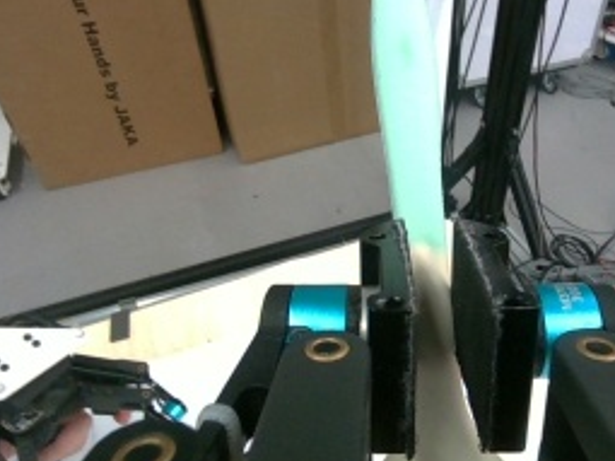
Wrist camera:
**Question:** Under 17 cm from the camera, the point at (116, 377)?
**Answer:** No

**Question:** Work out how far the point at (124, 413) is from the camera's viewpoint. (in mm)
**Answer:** 395 mm

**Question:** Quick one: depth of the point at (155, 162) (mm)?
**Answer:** 1989 mm

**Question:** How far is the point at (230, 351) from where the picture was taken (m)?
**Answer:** 0.574 m

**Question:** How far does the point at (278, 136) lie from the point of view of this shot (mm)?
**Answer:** 1950 mm

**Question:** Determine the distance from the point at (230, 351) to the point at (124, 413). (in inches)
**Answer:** 7.3 in

